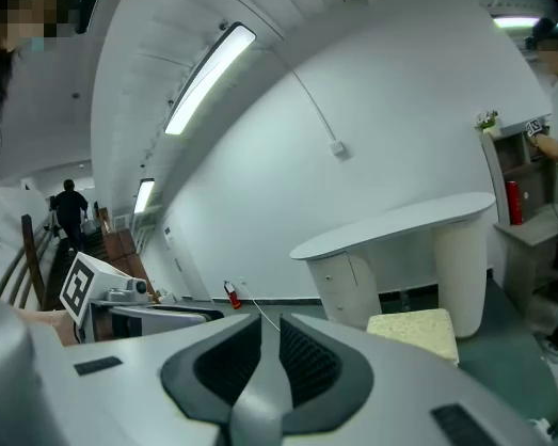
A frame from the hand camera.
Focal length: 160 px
> Tell me the distance from the viewpoint to the spot at pixel (204, 127). In m, please. Format: JSON
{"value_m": 1.92}
> Could you estimate how far the spot at pixel (187, 224) is from the camera, in m? Format: JSON
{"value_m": 2.58}
> checking depth order, the spot at pixel (241, 154) or the spot at pixel (235, 266) nearer the camera? Format: JSON
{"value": "spot at pixel (241, 154)"}
> Is the spot at pixel (125, 200) less than 1 m from the camera? Format: JSON
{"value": false}
> what is distance between the spot at pixel (125, 200) and the spot at pixel (204, 127)
In m, please. Format: JSON
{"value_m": 2.16}
